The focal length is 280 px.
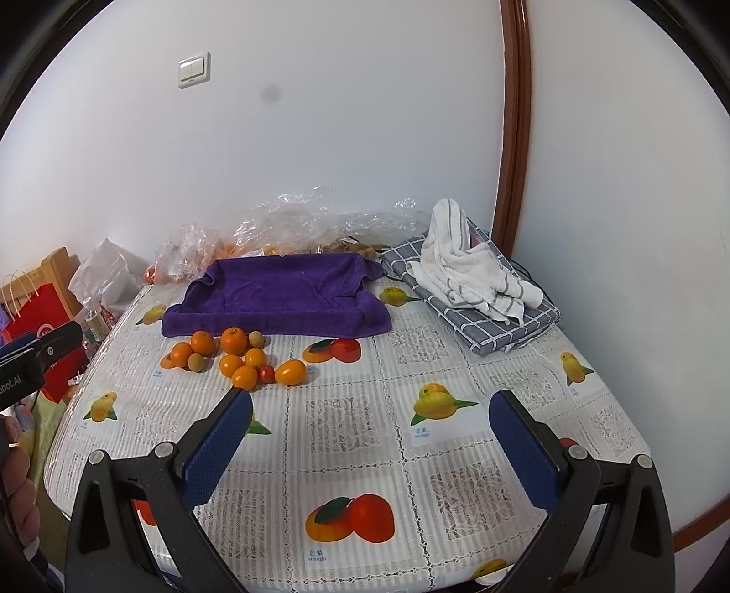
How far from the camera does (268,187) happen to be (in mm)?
593

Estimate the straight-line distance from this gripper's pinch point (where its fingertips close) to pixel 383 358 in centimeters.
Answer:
26.2

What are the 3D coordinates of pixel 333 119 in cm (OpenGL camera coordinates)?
(-8.5, 43.2, -52.6)

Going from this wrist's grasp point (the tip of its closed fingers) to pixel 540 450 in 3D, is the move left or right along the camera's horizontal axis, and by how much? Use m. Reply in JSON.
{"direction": "right", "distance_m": 0.051}

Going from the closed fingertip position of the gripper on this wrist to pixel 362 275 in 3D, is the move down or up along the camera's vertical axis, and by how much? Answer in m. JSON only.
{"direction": "up", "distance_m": 0.101}

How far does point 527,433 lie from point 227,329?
40.4 centimetres

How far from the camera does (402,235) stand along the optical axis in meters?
0.617

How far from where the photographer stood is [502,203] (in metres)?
0.660

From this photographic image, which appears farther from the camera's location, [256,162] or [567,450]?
[256,162]

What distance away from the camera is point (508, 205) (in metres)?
0.655

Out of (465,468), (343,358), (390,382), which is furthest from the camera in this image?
(343,358)

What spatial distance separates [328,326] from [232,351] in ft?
0.490

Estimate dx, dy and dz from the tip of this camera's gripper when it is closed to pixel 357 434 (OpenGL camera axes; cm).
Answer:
(-1.6, -10.0, -16.1)

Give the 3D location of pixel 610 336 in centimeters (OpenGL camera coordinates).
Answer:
(45.7, -5.0, -38.8)

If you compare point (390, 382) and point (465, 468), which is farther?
point (390, 382)

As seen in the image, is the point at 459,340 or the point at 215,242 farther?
the point at 215,242

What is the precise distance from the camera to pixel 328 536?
195mm

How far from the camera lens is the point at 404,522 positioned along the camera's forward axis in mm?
208

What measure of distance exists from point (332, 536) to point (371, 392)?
18.4 cm

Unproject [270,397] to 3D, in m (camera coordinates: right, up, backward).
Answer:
(-0.127, -0.110, -0.329)

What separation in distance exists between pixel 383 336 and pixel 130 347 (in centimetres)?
46.5

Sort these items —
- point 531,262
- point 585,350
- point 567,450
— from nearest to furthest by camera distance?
1. point 567,450
2. point 585,350
3. point 531,262

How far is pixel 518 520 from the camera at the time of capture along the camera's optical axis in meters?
0.194

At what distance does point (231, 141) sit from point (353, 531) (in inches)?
29.40

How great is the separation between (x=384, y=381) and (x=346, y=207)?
1.411 ft

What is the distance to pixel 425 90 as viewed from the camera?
1.650 ft

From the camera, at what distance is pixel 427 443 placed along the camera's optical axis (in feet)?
0.916
